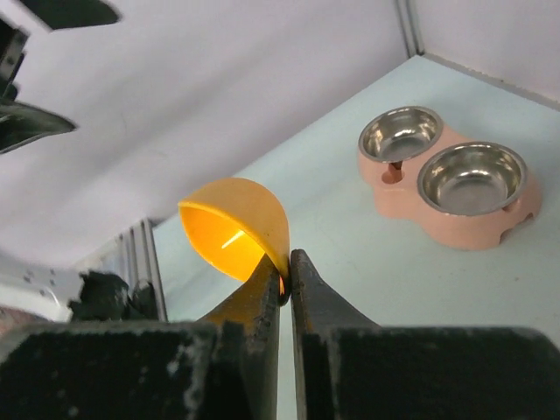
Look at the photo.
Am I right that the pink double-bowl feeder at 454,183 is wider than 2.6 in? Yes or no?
Yes.
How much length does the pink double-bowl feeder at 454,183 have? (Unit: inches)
11 in.
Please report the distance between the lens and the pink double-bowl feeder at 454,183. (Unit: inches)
21 in.
